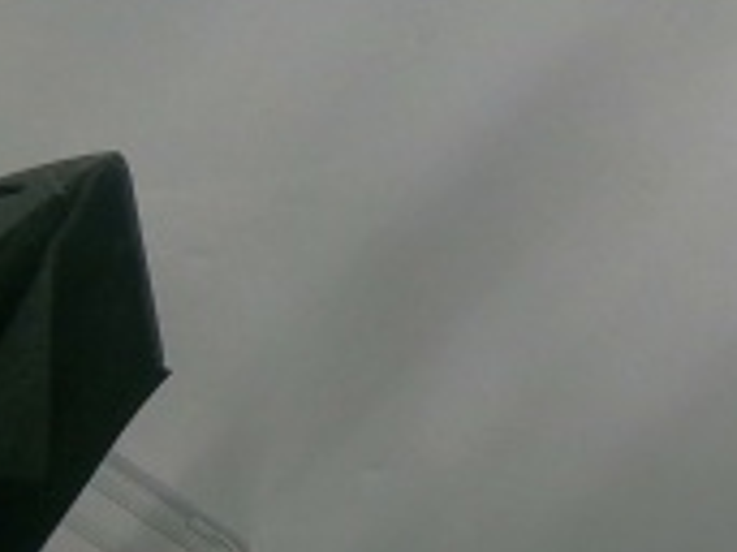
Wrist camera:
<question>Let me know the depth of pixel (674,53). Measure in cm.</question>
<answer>About 17.5 centimetres.</answer>
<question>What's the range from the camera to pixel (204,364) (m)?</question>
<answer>Pixel (204,364) sits about 0.199 metres away.</answer>
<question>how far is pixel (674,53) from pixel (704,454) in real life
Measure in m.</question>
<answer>They're about 0.085 metres apart.</answer>
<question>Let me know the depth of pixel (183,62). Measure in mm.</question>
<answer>Roughly 186 millimetres from the viewpoint.</answer>
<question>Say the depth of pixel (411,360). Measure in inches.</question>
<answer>It's 7.6 inches away.</answer>
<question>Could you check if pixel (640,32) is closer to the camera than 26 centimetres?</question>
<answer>yep</answer>
